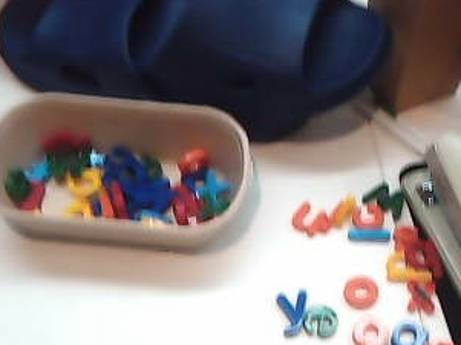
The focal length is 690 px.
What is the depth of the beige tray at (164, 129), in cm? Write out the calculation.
True size ~ 11.0 cm
Edges: (106, 241), (119, 100)
Size in pixels = sqrt((119 - 106)**2 + (241 - 100)**2) = 142 px
Distance from the camera = focal length * true size / size in pixels = 690 * 11.0 / 142 = 53.5 cm
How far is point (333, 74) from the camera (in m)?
0.517
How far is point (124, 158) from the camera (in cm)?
54.0
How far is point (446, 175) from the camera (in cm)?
47.8
